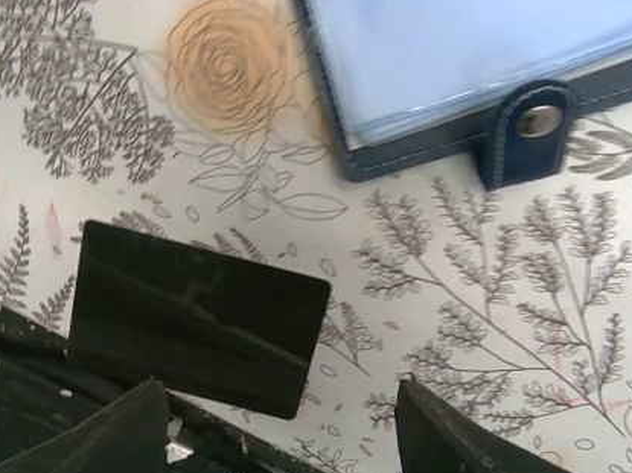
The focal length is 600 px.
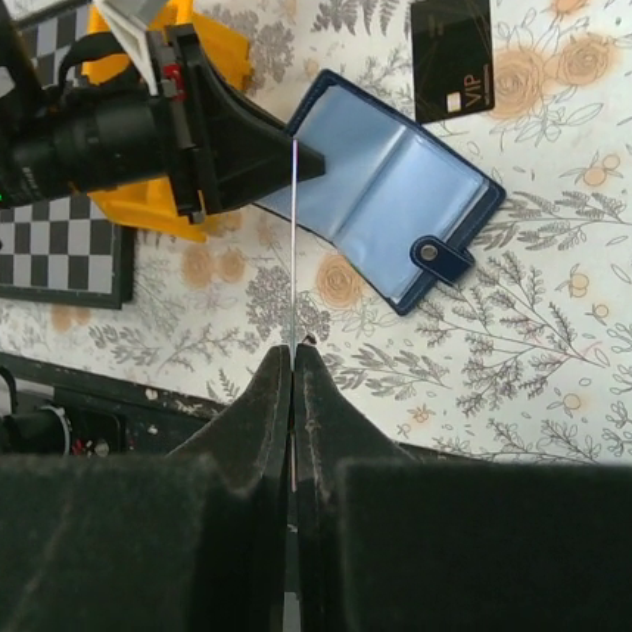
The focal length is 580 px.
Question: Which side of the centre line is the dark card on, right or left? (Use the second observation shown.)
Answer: Right.

